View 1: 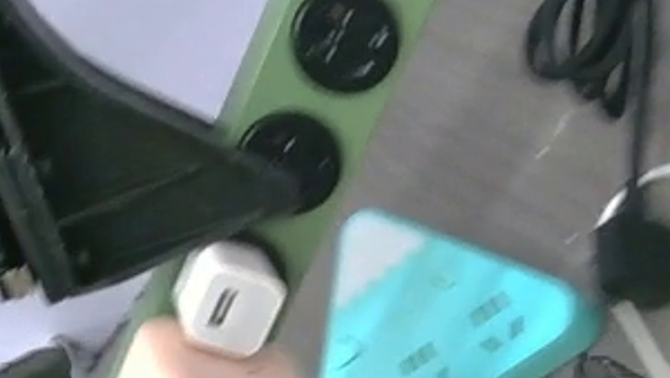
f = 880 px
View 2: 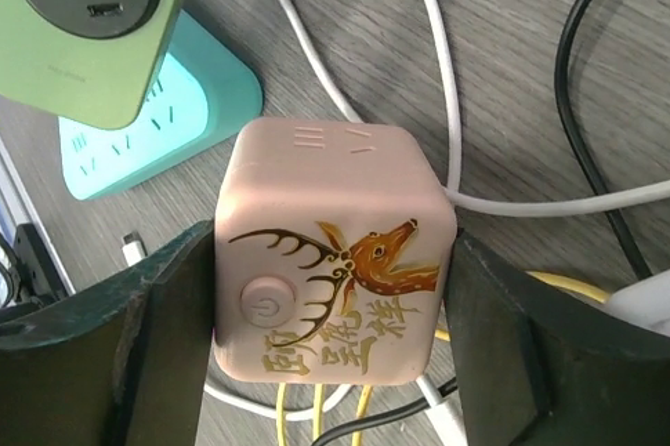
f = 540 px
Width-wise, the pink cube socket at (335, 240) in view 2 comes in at 5.2 cm.
